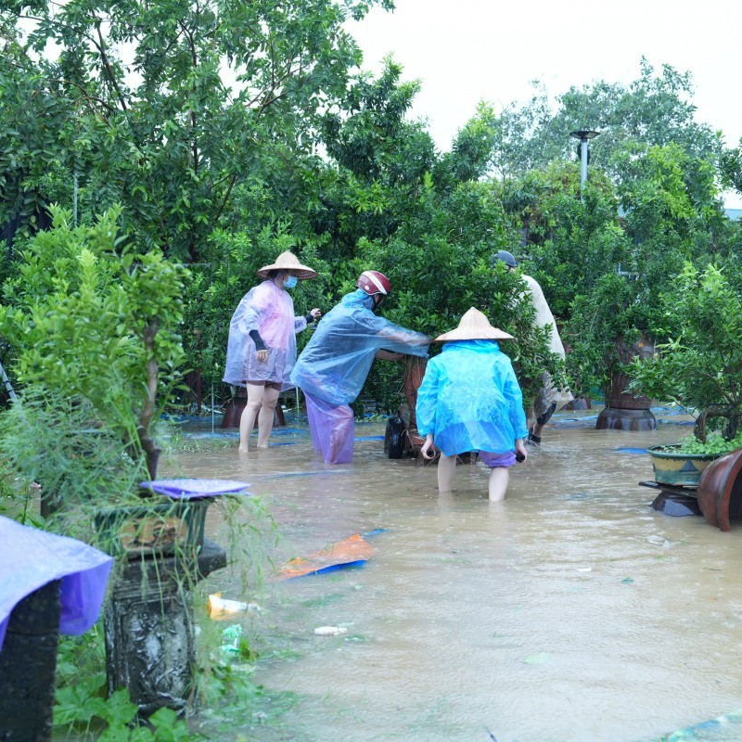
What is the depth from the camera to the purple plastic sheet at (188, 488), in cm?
318.9
